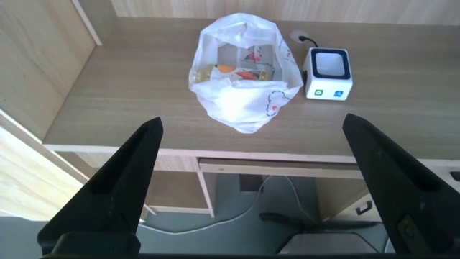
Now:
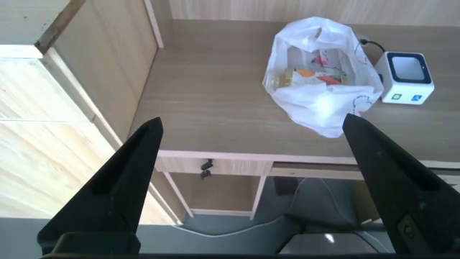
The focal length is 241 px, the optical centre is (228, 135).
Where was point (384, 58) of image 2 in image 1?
[309, 54]
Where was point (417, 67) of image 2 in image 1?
[340, 63]
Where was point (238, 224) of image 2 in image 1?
[201, 221]
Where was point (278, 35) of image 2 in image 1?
[205, 31]
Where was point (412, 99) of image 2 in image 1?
[335, 95]
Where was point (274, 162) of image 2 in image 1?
[197, 158]
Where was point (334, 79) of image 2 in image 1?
[253, 75]
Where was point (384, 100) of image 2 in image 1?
[307, 96]
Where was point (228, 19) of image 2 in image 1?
[171, 17]
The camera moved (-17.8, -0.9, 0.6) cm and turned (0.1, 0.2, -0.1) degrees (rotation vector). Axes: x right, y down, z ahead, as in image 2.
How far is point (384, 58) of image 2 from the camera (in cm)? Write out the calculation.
Match in image 1: (309, 54)
Lens distortion: small
With the camera's turn undone = (309, 54) rotated by (-0.1, -0.2, 0.1) degrees = (308, 55)
Disparity in x = 308 − 384 = -76 px
Pixels from centre = 308 − 228 = 80 px
Depth = (focal length × move right − pixels from centre × move ahead) ÷ disparity = (241 × (-17.8) − 80 × 0.6) ÷ (-76) = (-4289.8 − 48) ÷ (-76) = -4337.8 ÷ (-76) = 57.1 cm
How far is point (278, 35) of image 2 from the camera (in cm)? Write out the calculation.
Match in image 1: (205, 31)
Lens distortion: small
With the camera's turn undone = (205, 31) rotated by (-0.1, -0.2, 0.1) degrees = (204, 31)
Disparity in x = 204 − 278 = -74 px
Pixels from centre = 204 − 228 = -24 px
Depth = (focal length × move right − pixels from centre × move ahead) ÷ disparity = (241 × (-17.8) − (-24) × 0.6) ÷ (-74) = (-4289.8 − (-14.4)) ÷ (-74) = -4275.4 ÷ (-74) = 57.8 cm
